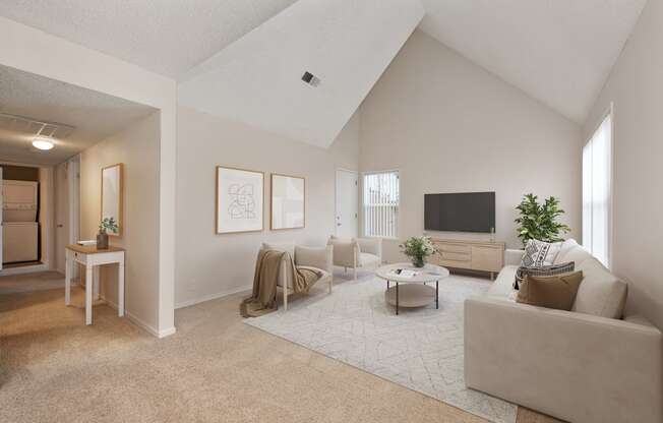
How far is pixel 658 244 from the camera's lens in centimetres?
172

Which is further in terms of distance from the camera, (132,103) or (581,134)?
(581,134)

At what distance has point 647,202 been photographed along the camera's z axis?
1902mm

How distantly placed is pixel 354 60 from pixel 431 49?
8.00ft

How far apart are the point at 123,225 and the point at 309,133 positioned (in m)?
3.30

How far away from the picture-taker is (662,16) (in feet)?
5.50

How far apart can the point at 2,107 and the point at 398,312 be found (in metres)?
4.51

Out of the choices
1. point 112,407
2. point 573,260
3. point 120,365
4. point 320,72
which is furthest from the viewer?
point 320,72

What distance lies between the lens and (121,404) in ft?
6.23

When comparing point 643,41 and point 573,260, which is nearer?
point 643,41

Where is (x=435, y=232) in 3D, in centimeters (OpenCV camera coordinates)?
(215, 43, 611)

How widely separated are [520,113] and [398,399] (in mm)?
5301

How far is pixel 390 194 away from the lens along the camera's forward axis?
22.5 ft

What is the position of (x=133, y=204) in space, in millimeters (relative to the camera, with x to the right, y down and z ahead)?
(-2184, -73, 3275)

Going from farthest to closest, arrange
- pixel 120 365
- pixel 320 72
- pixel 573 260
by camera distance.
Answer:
1. pixel 320 72
2. pixel 573 260
3. pixel 120 365

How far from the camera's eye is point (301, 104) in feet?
15.7

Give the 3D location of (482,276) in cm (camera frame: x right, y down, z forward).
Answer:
(282, 121, 554)

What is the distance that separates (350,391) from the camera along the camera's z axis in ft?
6.64

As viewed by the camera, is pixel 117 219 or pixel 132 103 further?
pixel 117 219

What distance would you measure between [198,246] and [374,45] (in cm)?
400

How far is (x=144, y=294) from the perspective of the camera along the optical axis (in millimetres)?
3105

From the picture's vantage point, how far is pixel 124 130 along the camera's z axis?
350 cm

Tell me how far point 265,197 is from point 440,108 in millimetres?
4015
